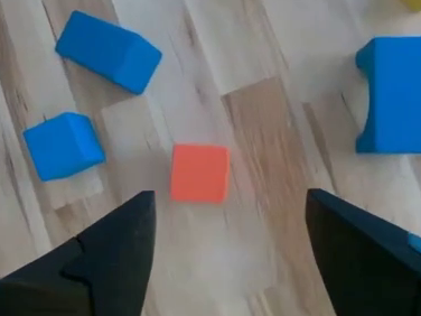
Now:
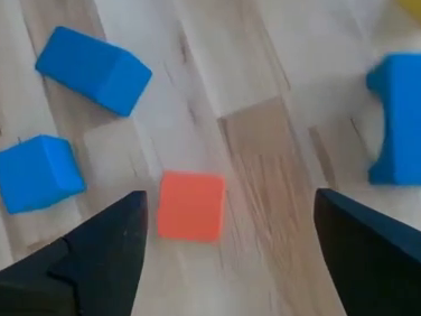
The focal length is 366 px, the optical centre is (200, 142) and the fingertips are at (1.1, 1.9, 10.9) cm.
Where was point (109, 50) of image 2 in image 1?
[122, 35]
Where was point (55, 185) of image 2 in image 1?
[79, 156]
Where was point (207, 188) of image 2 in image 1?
[213, 158]
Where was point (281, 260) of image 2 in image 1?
[278, 221]
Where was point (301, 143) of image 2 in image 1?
[296, 117]
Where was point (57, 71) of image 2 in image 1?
[76, 53]
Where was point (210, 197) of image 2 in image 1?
[216, 166]
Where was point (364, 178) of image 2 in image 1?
[351, 148]
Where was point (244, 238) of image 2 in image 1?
[246, 200]
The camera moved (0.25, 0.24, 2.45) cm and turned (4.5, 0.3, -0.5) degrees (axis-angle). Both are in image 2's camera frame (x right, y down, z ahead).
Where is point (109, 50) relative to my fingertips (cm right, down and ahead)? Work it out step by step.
Same point in image 1: (122, 35)
Lens distortion: small, but the shift is too small to rely on once the turn is undone
Depth by eye: about 18.8 cm
Right of the camera = (x - centre x) * depth / focal length = (109 - 200) * 18.8 / 366 = -4.7 cm
Down from the camera = (y - centre y) * depth / focal length = (50 - 142) * 18.8 / 366 = -4.7 cm
Offset = (right, down, depth) - fingertips = (-4.7, -4.7, 18.8) - (1.1, 1.9, 10.9) = (-5.8, -6.6, 7.9) cm
Would closing now pinch that exact spot? no
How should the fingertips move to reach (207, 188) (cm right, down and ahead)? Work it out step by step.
Same point in image 1: (213, 158)
Lens distortion: small
Without the rotation = (213, 158) rotated by (-4.5, -0.3, 0.5) degrees = (211, 187)
Shift in x = 211 - 207 = 4 px, too small to triangulate
Depth by eye: about 16.7 cm
Right of the camera = (x - centre x) * depth / focal length = (207 - 200) * 16.7 / 366 = 0.3 cm
Down from the camera = (y - centre y) * depth / focal length = (188 - 142) * 16.7 / 366 = 2.1 cm
Offset = (right, down, depth) - fingertips = (0.3, 2.1, 16.7) - (1.1, 1.9, 10.9) = (-0.8, 0.2, 5.8) cm
Would closing now pinch that exact spot? no
